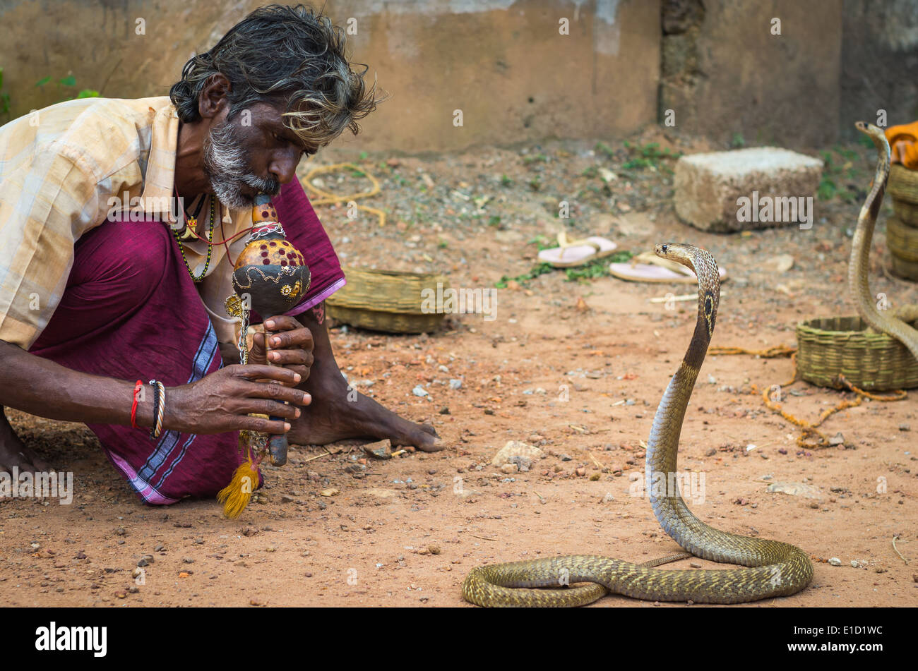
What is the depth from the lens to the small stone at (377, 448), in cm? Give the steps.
Edge pixels: (363, 449), (391, 449)
Real size across the view ≈ 10.9 cm
Apparent size = 391 − 363 = 28 px
Focal length ≈ 930 px
Distance from the camera = focal length × real size ÷ apparent size = 930 × 10.9 ÷ 28 = 362.0 cm
